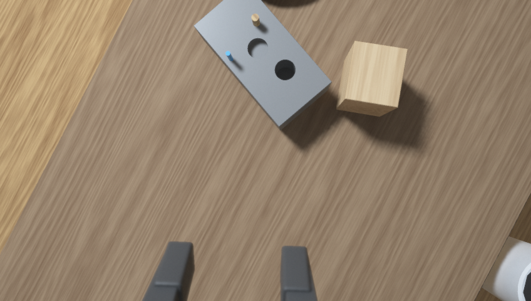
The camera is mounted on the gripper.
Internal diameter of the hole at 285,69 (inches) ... 1.0
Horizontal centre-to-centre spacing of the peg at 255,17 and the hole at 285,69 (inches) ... 2.6
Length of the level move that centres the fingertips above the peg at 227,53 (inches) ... 6.5
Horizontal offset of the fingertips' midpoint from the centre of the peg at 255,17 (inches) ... 7.9
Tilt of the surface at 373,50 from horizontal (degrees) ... 0
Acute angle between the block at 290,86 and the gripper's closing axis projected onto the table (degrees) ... 48
